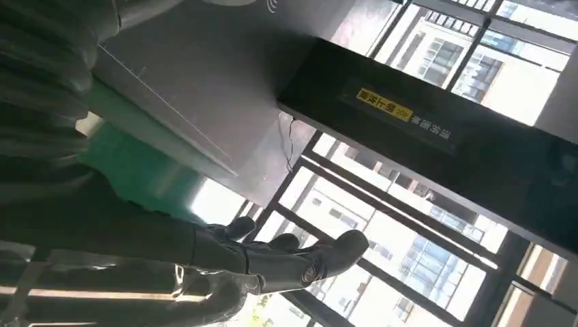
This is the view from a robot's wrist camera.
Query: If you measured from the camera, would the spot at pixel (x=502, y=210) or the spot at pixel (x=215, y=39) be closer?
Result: spot at pixel (x=215, y=39)
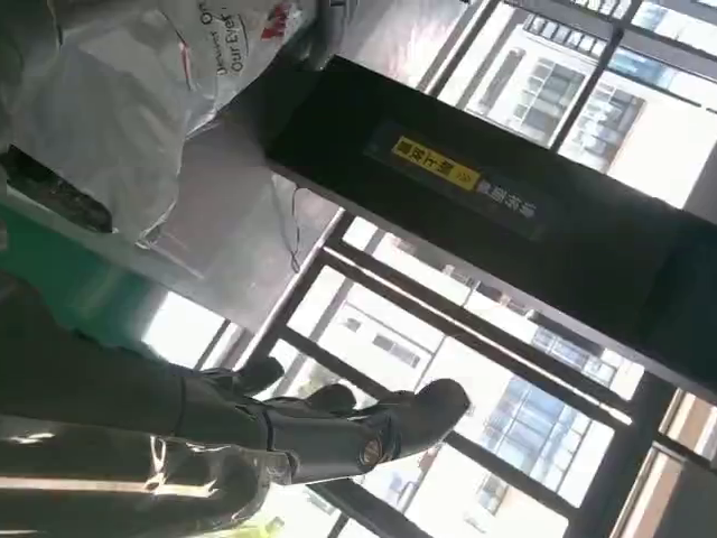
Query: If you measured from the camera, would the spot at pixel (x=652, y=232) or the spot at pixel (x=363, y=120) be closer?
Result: spot at pixel (x=652, y=232)
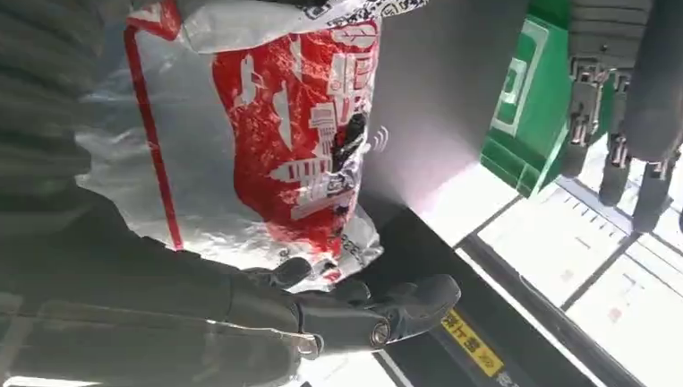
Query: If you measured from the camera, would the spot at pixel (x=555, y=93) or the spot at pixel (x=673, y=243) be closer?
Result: spot at pixel (x=555, y=93)
